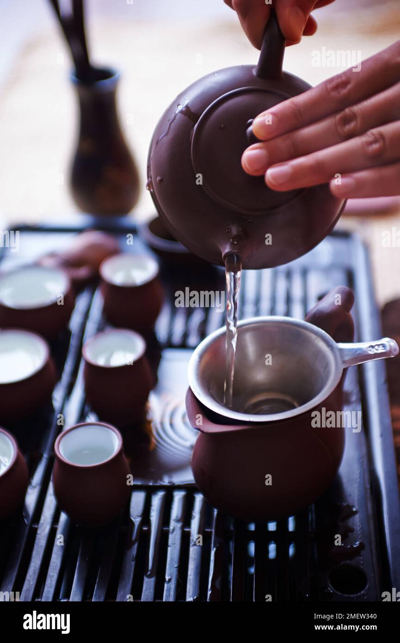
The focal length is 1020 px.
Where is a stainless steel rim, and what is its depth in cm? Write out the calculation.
Location: (273, 416)
Edge pixels: (189, 382), (341, 362)
Size in the image = sqrt((341 - 189)^2 + (382 - 362)^2) = 153 px
Actual size ≈ 8.3 cm
Distance = focal length * actual size / size in the image = 1020 * 8.3 / 153 = 55.3 cm
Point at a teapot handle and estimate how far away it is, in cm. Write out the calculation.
Location: (271, 51)
Edge pixels: (268, 77), (273, 9)
Size in the image = sqrt((273 - 268)^2 + (77 - 9)^2) = 68 px
Actual size ≈ 3.4 cm
Distance = focal length * actual size / size in the image = 1020 * 3.4 / 68 = 51.0 cm
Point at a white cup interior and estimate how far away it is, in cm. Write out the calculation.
Location: (115, 348)
Edge pixels: (85, 352), (144, 344)
Size in the image = sqrt((144 - 85)^2 + (352 - 344)^2) = 60 px
Actual size ≈ 4.0 cm
Distance = focal length * actual size / size in the image = 1020 * 4.0 / 60 = 68.0 cm
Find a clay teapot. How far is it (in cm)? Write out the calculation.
Location: (218, 173)
Edge pixels: (217, 71), (249, 266)
Size in the image = sqrt((249 - 217)^2 + (266 - 71)^2) = 198 px
Actual size ≈ 10.0 cm
Distance = focal length * actual size / size in the image = 1020 * 10.0 / 198 = 51.5 cm
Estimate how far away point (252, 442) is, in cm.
53.9
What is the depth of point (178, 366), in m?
0.697
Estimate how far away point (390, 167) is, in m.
0.506
